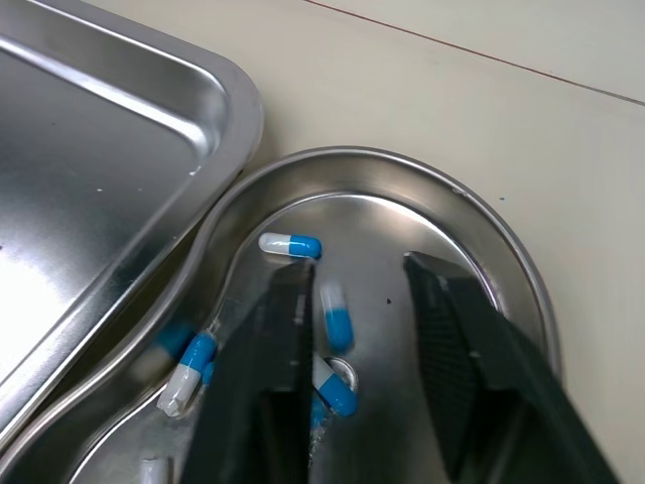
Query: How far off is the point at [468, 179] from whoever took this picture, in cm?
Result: Close to 15.6 centimeters.
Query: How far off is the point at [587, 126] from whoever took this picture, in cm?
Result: Close to 17.2 centimeters.
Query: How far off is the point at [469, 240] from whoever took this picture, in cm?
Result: Close to 13.1 centimeters.
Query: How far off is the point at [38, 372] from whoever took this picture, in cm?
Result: Close to 9.8 centimeters.
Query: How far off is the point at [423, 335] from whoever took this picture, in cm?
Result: Close to 8.8 centimeters.
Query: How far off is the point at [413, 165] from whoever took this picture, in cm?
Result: Close to 13.6 centimeters.
